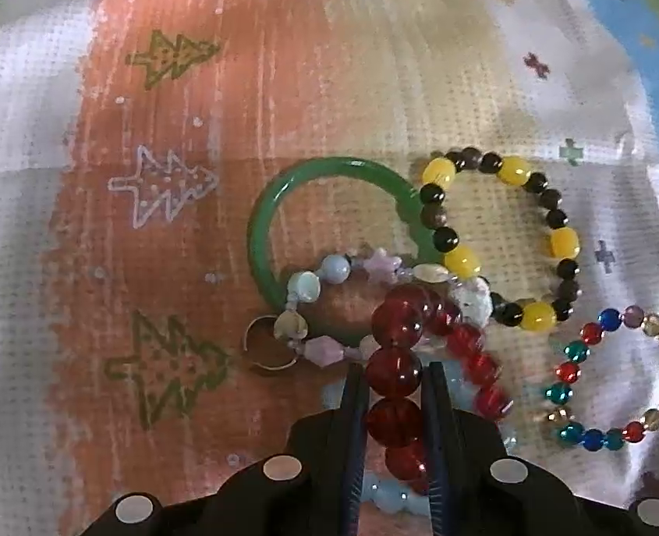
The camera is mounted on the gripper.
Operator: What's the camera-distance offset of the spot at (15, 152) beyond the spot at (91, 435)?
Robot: Estimated 27 millimetres.
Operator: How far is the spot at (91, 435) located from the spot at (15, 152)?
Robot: It's about 114 millimetres.
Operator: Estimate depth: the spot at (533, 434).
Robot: The camera is 167 millimetres from the spot at (533, 434).
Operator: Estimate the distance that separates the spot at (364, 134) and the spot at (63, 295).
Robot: Looks like 133 millimetres.
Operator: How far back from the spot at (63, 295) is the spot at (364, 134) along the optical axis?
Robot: That's about 47 millimetres.
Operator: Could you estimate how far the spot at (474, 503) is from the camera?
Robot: Around 70 millimetres.
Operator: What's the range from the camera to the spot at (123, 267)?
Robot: 157 millimetres.
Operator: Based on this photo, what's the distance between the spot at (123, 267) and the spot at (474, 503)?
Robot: roughly 135 millimetres
